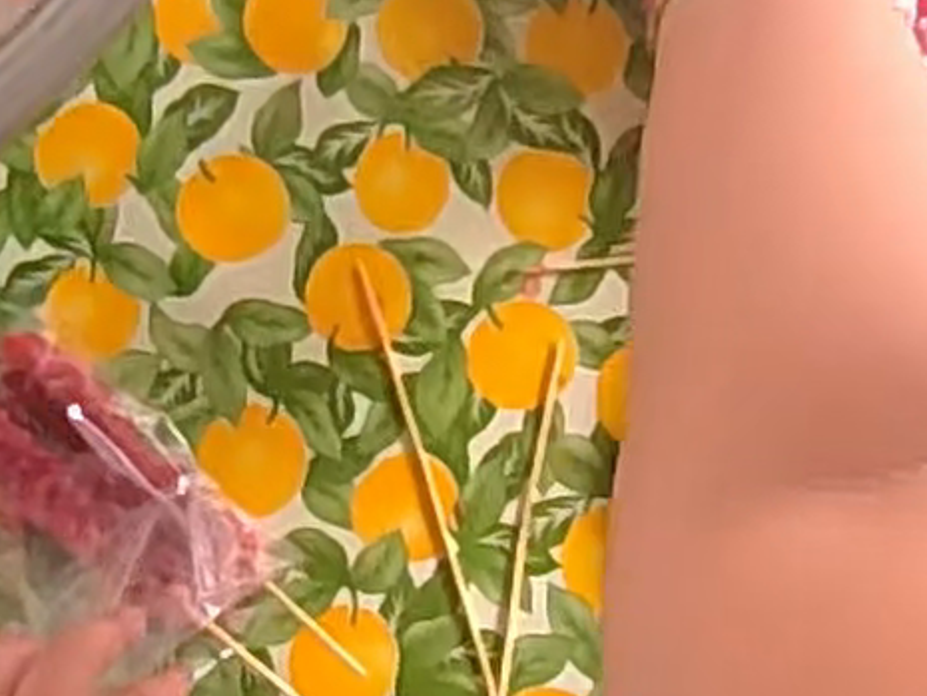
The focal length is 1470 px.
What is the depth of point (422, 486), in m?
0.633
